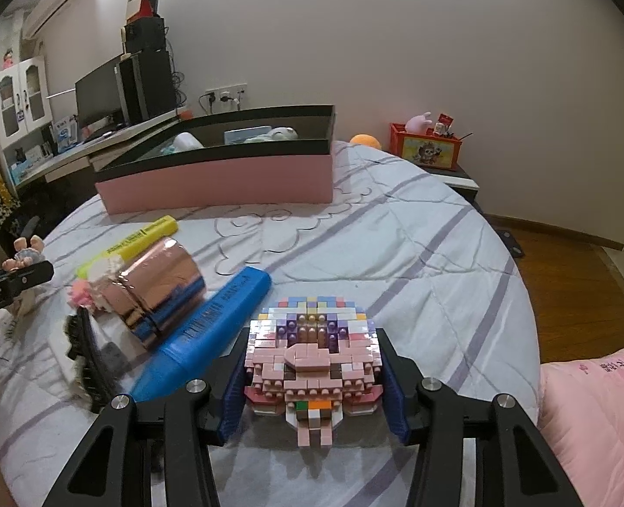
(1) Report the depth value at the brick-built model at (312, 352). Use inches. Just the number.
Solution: 3.3
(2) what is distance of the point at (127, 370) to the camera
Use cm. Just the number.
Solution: 11.1
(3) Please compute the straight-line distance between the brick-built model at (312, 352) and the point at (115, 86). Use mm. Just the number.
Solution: 1744
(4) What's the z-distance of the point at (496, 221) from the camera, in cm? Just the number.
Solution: 146.0
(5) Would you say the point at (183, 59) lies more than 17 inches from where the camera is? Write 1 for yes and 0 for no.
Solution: 1
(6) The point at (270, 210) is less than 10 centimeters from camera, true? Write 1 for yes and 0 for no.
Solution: 0
